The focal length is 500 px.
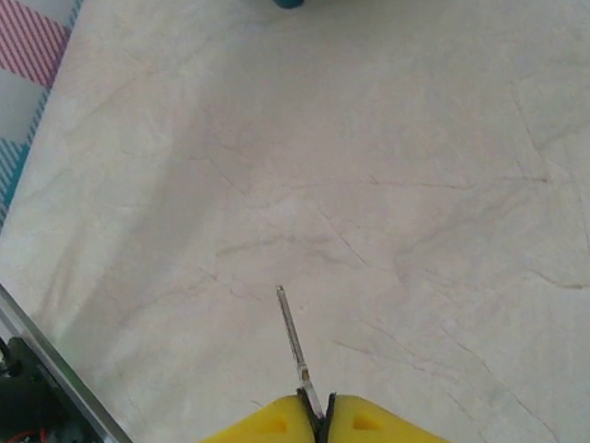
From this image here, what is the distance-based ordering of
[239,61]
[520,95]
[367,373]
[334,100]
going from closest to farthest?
[520,95]
[367,373]
[334,100]
[239,61]

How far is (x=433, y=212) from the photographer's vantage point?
0.275m

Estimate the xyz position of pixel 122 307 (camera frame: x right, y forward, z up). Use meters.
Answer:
(-0.153, 0.446, -0.077)

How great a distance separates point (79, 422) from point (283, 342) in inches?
9.34

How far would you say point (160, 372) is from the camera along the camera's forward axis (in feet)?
1.287

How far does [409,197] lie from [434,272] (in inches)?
1.85

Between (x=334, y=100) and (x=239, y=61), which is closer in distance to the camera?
(x=334, y=100)

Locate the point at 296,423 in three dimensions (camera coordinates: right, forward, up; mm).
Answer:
(0, 79, -33)

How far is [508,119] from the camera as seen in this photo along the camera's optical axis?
25.9 centimetres

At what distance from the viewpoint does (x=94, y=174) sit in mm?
533

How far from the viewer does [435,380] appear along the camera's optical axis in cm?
25.2

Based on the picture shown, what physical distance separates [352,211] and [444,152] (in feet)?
0.218

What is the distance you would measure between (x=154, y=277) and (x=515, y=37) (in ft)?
1.056

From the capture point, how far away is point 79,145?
0.573 metres

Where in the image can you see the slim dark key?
(293, 342)

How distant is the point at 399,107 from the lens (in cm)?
30.5

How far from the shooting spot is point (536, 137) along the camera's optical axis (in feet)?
0.813

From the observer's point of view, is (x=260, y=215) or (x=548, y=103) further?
(x=260, y=215)
